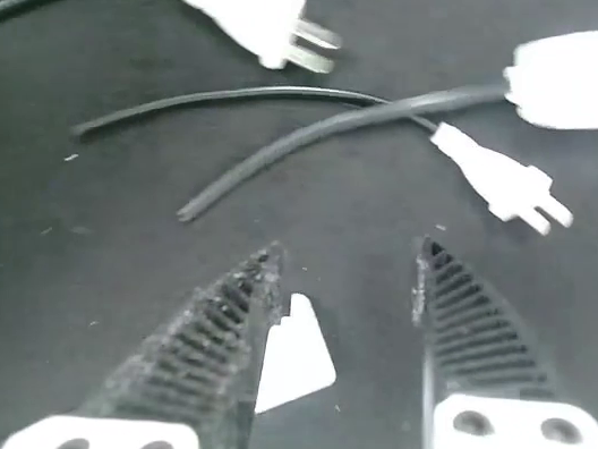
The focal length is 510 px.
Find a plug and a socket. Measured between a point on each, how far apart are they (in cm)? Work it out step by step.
Plug: pixel (500, 183), depth: about 18.4 cm
Socket: pixel (594, 78), depth: about 17.9 cm
Difference across the image: about 4.8 cm
Depth difference = 18.4 - 17.9 = 0.5 cm
Total distance = sqrt(difference across the image^2 + depth difference^2) = sqrt(4.8^2 + 0.5^2) = 4.8 cm
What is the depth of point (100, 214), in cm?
17.7
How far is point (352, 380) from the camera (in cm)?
20.3
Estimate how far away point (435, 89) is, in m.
0.190
